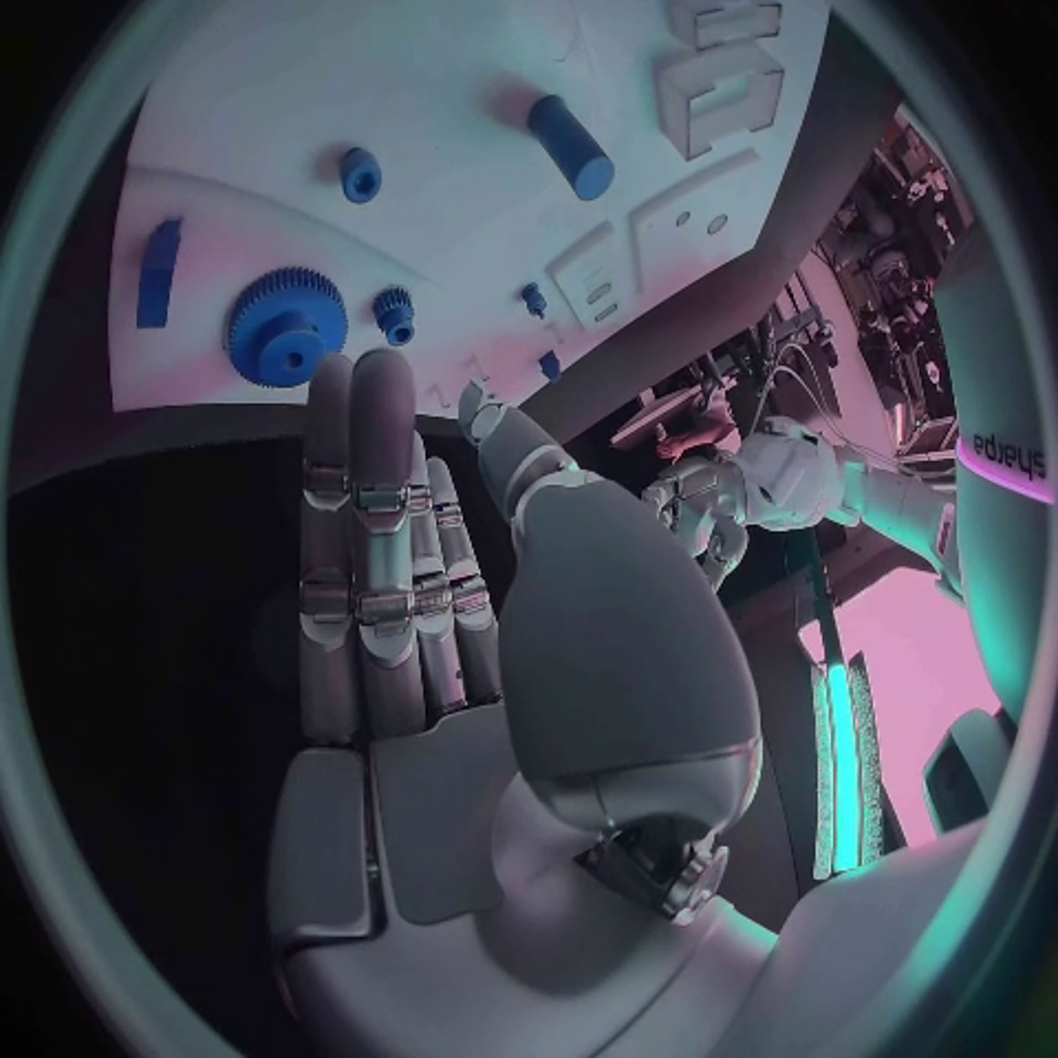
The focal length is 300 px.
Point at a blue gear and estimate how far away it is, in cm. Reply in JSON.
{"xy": [395, 314], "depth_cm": 13.3}
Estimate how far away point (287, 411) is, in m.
0.160
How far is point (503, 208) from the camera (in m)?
0.110
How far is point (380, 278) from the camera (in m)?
0.120
